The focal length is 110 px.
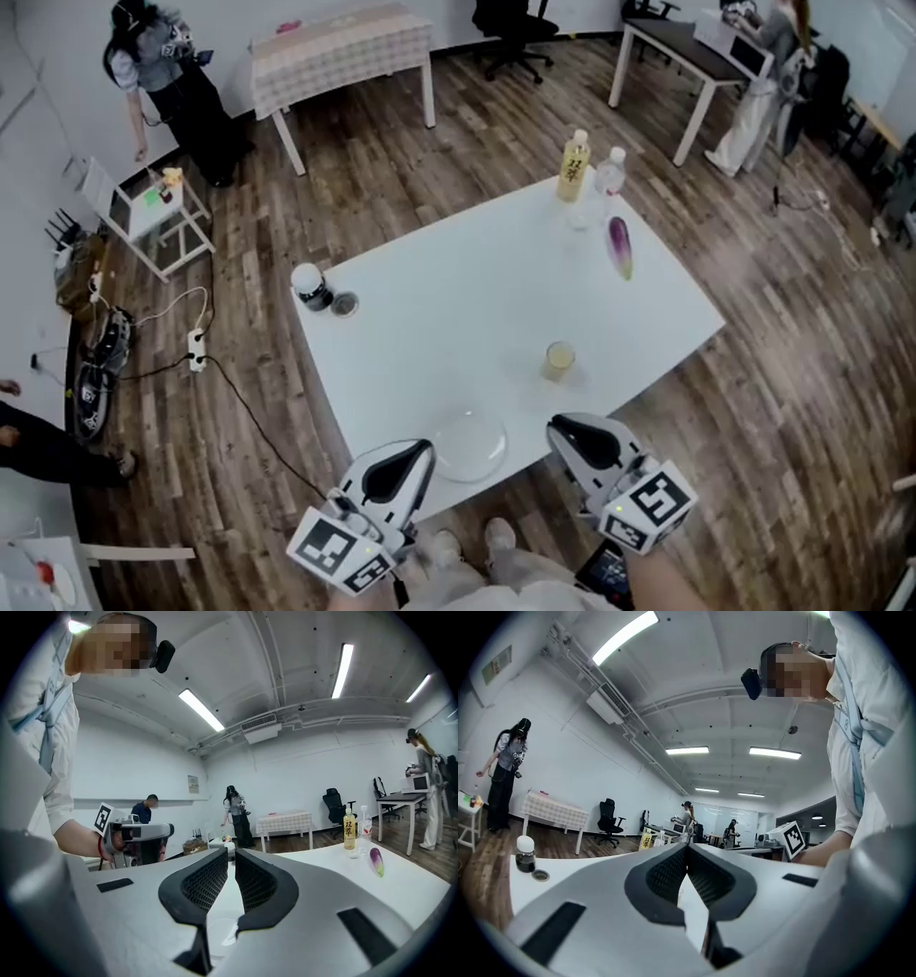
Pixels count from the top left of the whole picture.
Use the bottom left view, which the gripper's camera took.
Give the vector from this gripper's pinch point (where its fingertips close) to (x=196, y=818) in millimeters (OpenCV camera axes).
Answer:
(-1000, 660, 2979)

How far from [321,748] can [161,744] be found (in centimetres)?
422.3

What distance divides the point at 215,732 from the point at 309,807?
3.04m

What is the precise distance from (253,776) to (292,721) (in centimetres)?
180.3

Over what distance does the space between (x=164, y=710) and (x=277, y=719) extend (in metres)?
2.68

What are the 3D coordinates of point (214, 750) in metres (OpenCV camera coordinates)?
(-0.574, -1.605, 3.678)

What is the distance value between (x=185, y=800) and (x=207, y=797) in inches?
37.81

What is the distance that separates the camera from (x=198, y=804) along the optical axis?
3.27 meters

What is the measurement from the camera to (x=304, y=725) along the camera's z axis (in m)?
2.13

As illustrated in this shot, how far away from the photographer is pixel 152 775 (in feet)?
6.70

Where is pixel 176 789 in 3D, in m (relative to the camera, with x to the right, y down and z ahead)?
(-1.369, -0.138, 2.608)

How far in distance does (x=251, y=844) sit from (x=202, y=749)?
10.303 ft

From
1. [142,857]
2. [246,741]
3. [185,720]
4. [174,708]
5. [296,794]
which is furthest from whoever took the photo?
[246,741]

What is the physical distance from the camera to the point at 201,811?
3315 mm

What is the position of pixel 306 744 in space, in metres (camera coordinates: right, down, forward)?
(2.131, -1.412, 2.485)

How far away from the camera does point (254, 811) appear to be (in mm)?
3028

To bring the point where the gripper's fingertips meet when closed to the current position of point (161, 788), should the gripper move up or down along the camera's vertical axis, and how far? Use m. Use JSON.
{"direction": "up", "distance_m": 0.193}

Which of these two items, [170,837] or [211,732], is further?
[211,732]

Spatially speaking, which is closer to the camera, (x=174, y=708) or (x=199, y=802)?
(x=174, y=708)

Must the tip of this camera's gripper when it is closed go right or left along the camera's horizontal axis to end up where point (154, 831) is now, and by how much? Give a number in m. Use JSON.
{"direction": "left", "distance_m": 0.133}

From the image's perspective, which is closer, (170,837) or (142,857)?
(142,857)

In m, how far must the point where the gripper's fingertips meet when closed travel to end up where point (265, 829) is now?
2.04

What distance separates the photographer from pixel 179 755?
9.292 ft

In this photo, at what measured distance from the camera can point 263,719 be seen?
2161 millimetres

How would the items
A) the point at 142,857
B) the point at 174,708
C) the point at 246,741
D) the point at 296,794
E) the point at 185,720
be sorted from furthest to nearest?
the point at 246,741, the point at 296,794, the point at 185,720, the point at 174,708, the point at 142,857

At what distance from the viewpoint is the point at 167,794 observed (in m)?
2.34

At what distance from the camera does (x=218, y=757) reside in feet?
11.93
